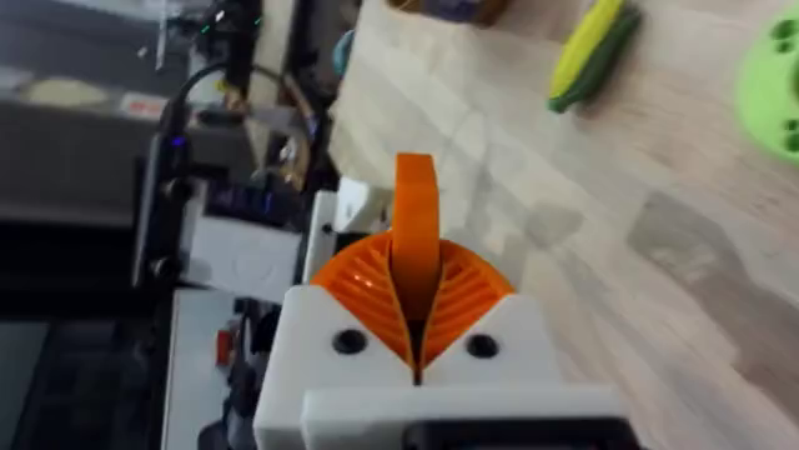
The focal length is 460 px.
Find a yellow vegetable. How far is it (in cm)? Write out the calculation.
Position in the image: (589, 46)
Edge pixels: (566, 42), (611, 68)
Apparent size = √((611 - 566)² + (68 - 42)²) = 52 px
Real size ≈ 3.9 cm
Distance from the camera = focal length · real size / apparent size = 460 · 3.9 / 52 = 34.5 cm
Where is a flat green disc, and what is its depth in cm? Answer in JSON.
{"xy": [772, 86], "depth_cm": 23.1}
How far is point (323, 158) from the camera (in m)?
1.482
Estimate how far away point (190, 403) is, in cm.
211.9
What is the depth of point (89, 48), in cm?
382.8
